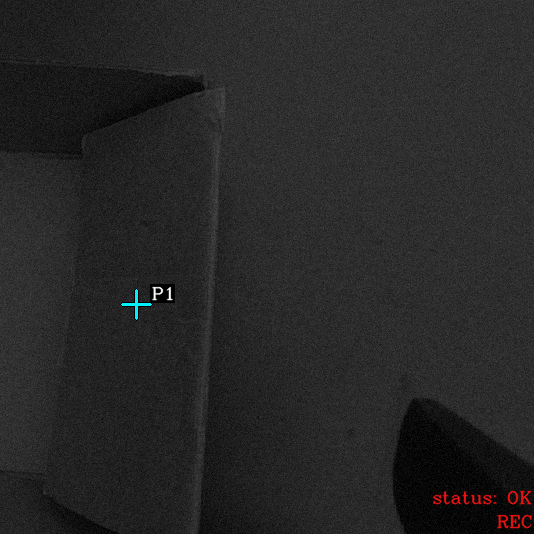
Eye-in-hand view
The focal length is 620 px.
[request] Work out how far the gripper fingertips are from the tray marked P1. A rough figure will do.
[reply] 6 inches.
